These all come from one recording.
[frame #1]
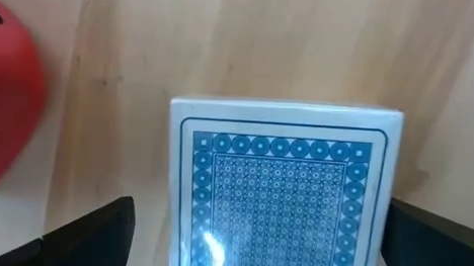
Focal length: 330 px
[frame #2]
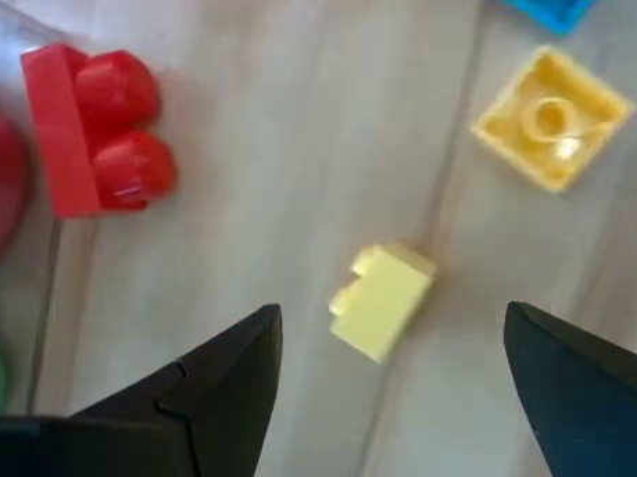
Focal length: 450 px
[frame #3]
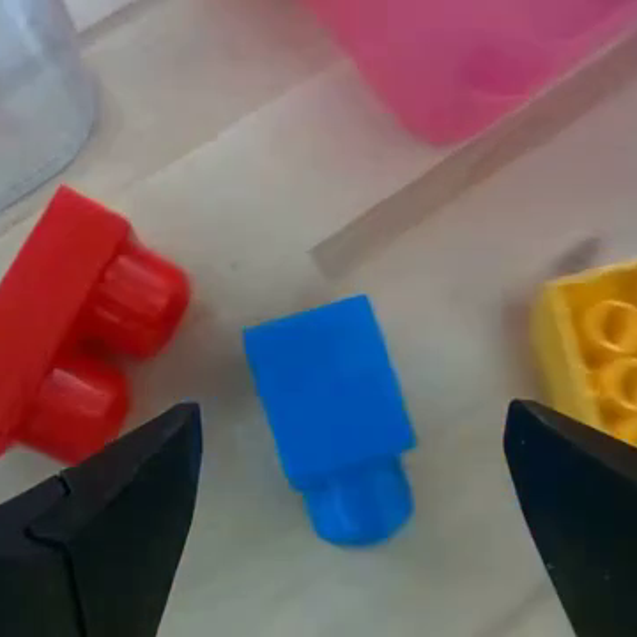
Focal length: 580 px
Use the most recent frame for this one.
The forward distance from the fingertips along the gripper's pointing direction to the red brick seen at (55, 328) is 0.026 metres.
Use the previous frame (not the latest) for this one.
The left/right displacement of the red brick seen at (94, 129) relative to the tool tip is 0.109 metres to the left.
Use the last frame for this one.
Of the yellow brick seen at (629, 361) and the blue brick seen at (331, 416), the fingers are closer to the blue brick.
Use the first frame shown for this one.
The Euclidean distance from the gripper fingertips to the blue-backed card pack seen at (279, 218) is 0.013 metres.
